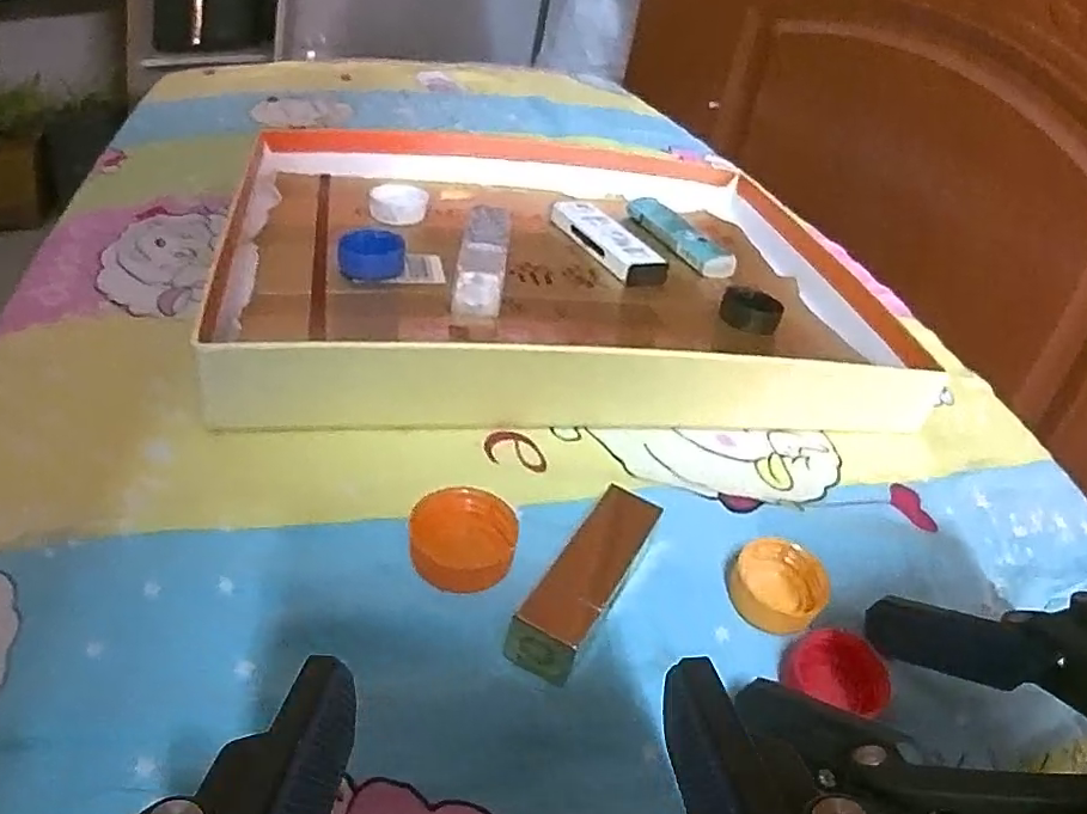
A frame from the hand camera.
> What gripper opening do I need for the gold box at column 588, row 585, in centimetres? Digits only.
1.9
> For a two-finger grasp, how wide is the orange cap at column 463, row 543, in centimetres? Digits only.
3.0
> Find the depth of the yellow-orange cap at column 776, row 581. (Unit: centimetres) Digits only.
21.4
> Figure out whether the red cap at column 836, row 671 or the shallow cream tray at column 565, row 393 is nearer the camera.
red cap
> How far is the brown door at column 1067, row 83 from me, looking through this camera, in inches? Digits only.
16.3
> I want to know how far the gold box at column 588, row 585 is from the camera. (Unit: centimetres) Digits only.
18.9
